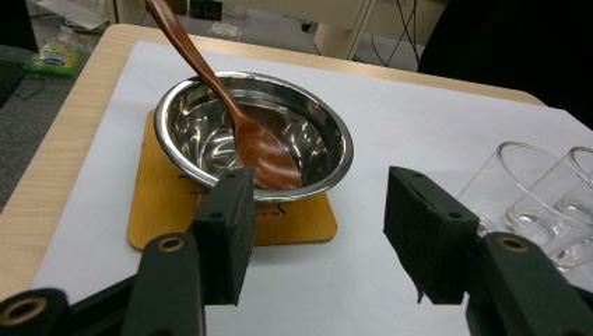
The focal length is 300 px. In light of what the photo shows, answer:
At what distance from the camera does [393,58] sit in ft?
7.66

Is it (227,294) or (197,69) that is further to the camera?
(197,69)

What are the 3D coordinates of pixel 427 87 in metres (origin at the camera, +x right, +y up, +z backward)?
(0.201, 0.124, -0.461)

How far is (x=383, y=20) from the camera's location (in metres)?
1.65

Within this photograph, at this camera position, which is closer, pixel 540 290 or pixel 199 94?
pixel 540 290

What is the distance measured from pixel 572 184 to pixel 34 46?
153.1 cm

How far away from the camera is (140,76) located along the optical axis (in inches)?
11.82

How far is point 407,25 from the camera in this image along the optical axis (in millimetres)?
1664

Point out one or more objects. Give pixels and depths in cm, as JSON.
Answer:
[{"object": "wooden spoon", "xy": [245, 133], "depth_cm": 23.1}, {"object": "wooden coaster", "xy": [158, 226], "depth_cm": 19.1}, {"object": "steel bowl", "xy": [336, 140], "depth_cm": 23.3}]

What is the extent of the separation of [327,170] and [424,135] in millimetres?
199

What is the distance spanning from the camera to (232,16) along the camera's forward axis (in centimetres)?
222.8

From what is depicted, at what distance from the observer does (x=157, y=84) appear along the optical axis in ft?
0.98

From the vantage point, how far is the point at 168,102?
0.20 m

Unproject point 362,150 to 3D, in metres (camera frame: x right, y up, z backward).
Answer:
(0.068, 0.018, -0.308)

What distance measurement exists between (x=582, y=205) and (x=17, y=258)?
36.0 centimetres

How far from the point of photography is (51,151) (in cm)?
23.5

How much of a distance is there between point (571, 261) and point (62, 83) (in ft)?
5.24

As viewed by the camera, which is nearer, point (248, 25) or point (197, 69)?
point (197, 69)
